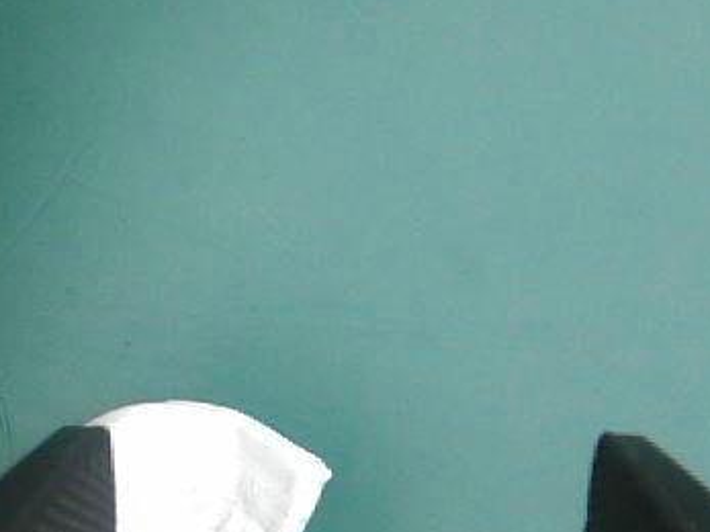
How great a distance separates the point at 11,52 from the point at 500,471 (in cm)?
18.2

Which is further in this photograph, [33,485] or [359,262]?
[359,262]

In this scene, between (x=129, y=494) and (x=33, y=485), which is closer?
(x=33, y=485)

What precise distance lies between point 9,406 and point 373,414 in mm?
99

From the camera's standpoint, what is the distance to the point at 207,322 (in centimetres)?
28.2

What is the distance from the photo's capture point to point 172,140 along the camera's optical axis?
0.29 meters

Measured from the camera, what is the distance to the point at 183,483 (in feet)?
0.89

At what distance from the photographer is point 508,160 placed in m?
0.30

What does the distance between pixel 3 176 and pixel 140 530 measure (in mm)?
104

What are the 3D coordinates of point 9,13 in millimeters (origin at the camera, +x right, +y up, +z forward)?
(-98, 72, 286)

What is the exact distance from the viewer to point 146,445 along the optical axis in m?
0.27

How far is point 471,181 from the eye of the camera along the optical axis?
296 millimetres

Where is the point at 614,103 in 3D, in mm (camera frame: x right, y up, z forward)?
(78, 49, 303)

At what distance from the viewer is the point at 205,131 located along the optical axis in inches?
11.36

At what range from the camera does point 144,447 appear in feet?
0.89

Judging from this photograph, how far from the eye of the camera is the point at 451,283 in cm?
29.1

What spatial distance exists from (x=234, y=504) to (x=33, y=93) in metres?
0.13

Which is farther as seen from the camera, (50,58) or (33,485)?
(50,58)

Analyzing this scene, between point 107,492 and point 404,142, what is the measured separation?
19.3 centimetres

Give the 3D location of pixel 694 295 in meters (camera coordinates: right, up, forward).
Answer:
(0.099, -0.009, 0.298)

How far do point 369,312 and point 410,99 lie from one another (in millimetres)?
64
